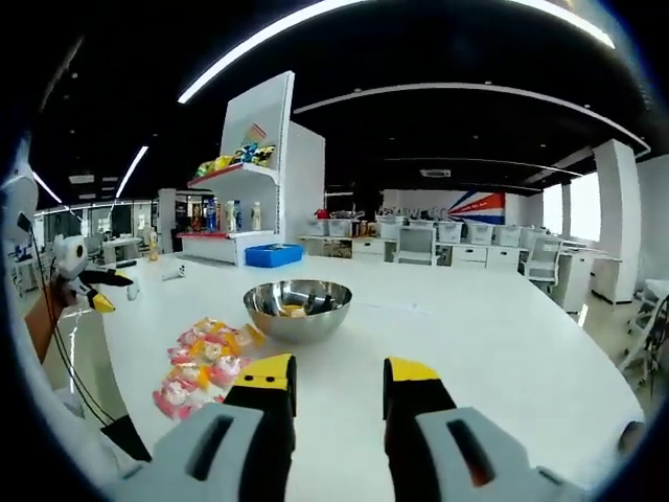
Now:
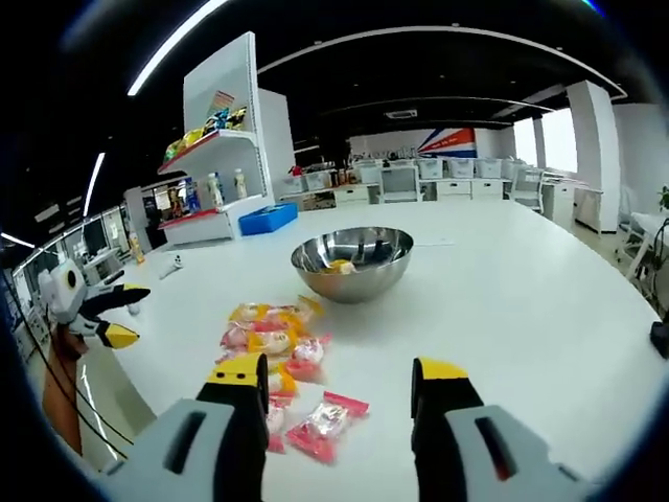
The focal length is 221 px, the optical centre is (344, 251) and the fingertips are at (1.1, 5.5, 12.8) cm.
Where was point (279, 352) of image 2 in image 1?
[211, 360]
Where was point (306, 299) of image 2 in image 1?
[251, 329]
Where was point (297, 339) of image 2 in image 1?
[227, 355]
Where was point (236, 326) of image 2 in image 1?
[192, 332]
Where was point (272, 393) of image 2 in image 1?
[186, 380]
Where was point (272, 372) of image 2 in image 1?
[195, 369]
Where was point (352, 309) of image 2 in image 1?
[293, 347]
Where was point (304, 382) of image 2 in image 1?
[214, 384]
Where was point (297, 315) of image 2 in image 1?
[236, 338]
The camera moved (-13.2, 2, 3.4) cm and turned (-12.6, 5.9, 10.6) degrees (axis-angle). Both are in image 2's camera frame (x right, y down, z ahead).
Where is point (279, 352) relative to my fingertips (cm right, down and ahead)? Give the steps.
Match in image 1: (211, 360)
Lens distortion: too large to triangulate
Depth by eye: about 25.7 cm
Right of the camera: about -8.5 cm
Down from the camera: about 13.1 cm
From the fingertips = (right, down, depth) - fingertips = (-8.5, 13.1, 25.7) - (1.1, 5.5, 12.8) = (-9.6, 7.6, 12.9) cm
If I closed now, would that point be between the fingertips? no
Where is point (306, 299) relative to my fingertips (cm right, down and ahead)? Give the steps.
Match in image 1: (251, 329)
Lens distortion: too large to triangulate
Depth by eye: about 34.5 cm
Right of the camera: about -6.1 cm
Down from the camera: about 7.6 cm
From the fingertips = (right, down, depth) - fingertips = (-6.1, 7.6, 34.5) - (1.1, 5.5, 12.8) = (-7.2, 2.1, 21.7) cm
If I closed now, would that point be between the fingertips? no
